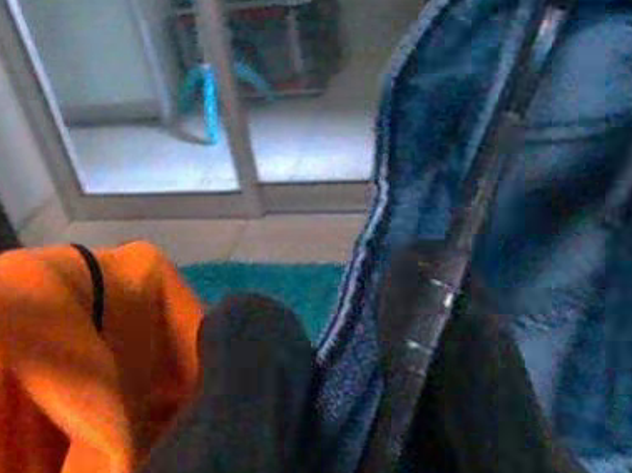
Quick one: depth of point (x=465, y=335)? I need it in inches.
~2.9 inches
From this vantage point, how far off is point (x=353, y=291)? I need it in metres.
~0.113 metres
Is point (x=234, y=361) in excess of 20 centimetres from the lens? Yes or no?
no
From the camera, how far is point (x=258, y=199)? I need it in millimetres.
~1426 millimetres
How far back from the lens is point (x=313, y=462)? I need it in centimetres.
~7.8 centimetres
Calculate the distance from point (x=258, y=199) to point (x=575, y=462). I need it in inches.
~53.9 inches
